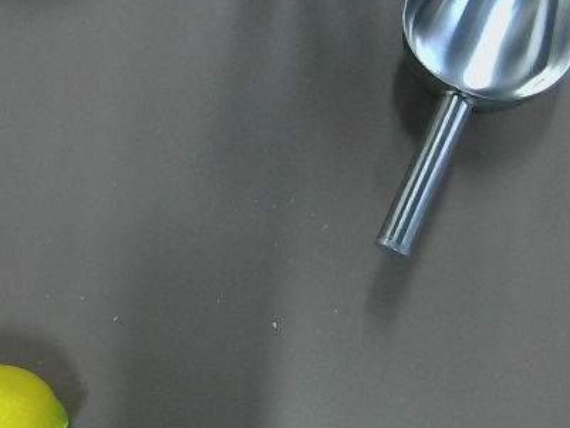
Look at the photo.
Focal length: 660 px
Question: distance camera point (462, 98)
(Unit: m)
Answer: Maybe 0.366 m.

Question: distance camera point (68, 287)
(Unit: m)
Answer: Maybe 0.408 m.

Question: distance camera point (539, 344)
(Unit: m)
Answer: Maybe 0.398 m.

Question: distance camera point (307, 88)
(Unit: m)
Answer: Maybe 0.416 m.

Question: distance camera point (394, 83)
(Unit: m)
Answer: Maybe 0.414 m.

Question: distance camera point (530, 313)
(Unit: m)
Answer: Maybe 0.399 m.

